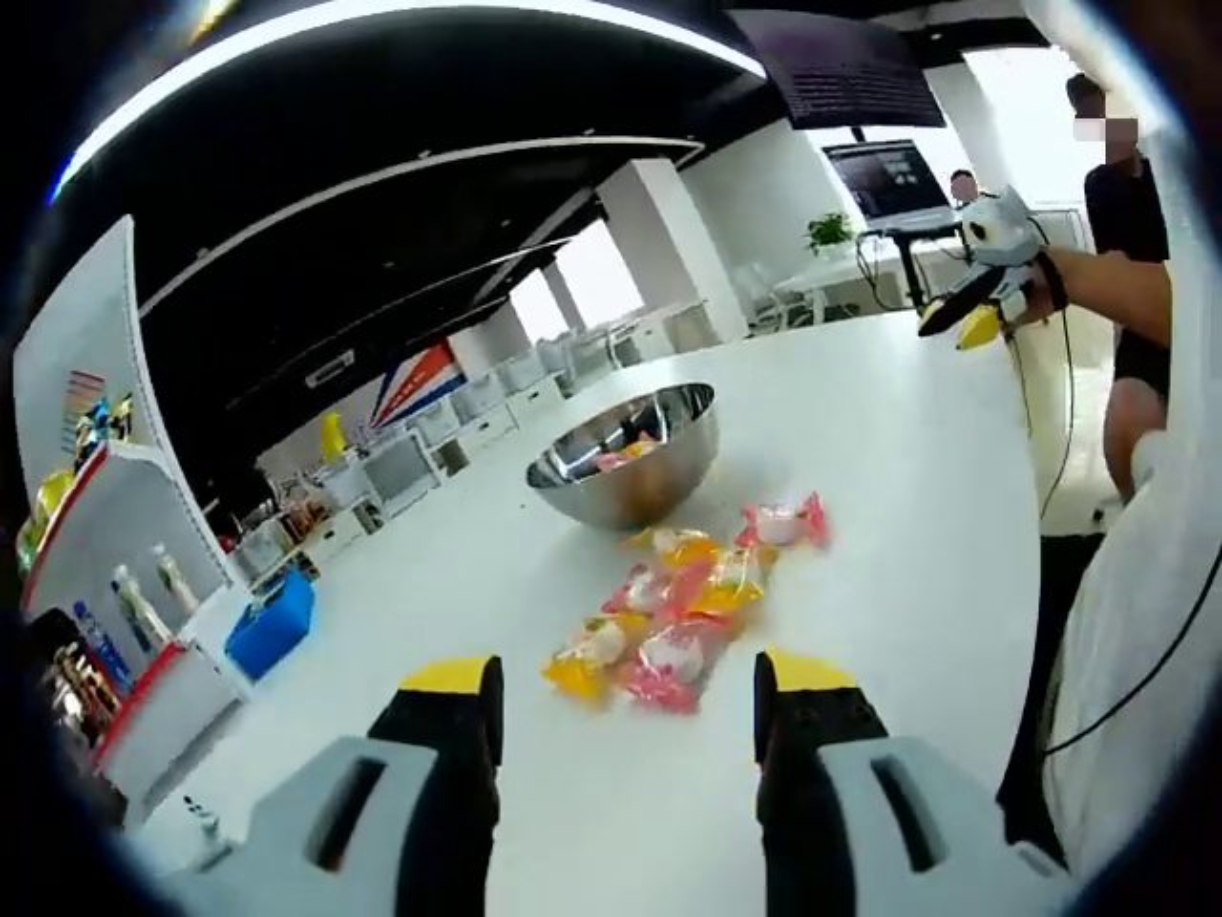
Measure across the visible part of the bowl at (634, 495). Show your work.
True size: about 15.5 cm
Edges: (551, 505), (717, 423)
Size in the image = sqrt((717 - 551)^2 + (505 - 423)^2) = 185 px
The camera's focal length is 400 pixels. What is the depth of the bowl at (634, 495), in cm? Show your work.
Distance = focal length * true size / size in the image = 400 * 15.5 / 185 = 33.5 cm
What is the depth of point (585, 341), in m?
2.80
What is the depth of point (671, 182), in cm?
376.4
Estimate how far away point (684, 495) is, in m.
0.35
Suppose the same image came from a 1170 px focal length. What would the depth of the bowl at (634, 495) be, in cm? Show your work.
Distance = focal length * true size / size in the image = 1170 * 15.5 / 185 = 98.0 cm
